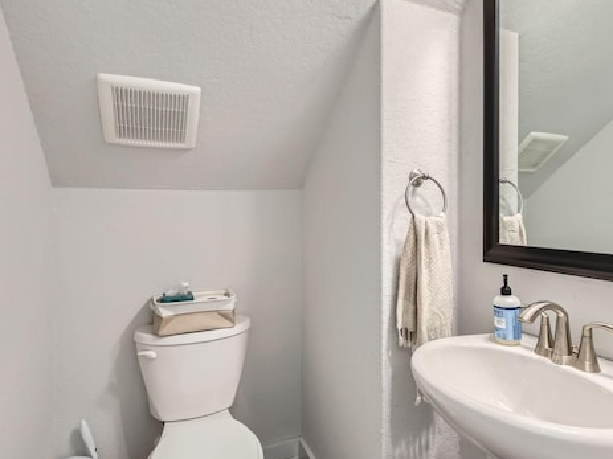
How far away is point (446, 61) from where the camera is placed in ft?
4.11

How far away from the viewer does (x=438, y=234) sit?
1187mm

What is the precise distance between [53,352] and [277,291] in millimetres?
917

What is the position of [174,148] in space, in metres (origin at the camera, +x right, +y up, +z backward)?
(-0.52, 0.32, -1.53)

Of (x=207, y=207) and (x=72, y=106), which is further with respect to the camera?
(x=207, y=207)

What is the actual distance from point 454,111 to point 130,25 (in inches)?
42.6

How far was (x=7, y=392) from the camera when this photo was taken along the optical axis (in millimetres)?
1129

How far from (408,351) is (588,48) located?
3.45ft

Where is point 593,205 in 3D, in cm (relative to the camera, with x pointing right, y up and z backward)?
(77, 6, -94)

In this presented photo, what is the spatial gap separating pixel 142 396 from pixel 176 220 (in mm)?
779

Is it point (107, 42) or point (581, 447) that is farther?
point (107, 42)

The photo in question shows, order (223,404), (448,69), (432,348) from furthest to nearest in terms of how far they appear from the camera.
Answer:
(223,404) → (448,69) → (432,348)

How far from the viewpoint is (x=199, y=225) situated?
1786 millimetres

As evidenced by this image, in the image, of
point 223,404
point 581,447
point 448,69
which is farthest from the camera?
point 223,404

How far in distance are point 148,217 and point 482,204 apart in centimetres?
137

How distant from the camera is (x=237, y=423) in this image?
1495 mm

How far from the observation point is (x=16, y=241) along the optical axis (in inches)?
47.5

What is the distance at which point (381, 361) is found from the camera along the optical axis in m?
1.22

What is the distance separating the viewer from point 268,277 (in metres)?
1.91

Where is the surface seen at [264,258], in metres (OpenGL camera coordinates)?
(-0.20, -0.14, -1.89)

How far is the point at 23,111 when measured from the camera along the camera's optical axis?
1.26 metres

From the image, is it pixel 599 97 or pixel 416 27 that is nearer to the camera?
pixel 599 97

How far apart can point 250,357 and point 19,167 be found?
1.22 m
